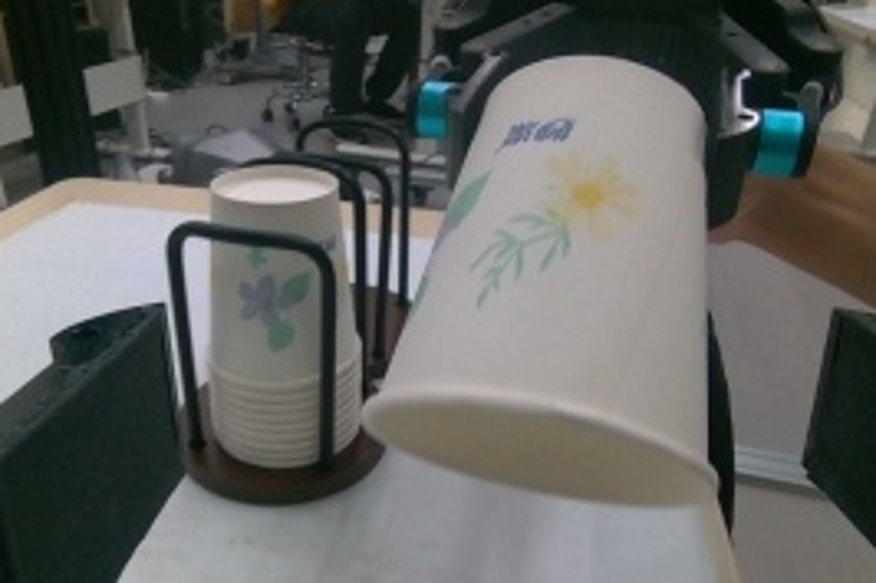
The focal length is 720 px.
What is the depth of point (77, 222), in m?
0.60
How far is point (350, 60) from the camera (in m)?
2.95
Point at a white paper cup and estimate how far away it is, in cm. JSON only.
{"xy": [541, 393], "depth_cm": 10.7}
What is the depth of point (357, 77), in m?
2.98
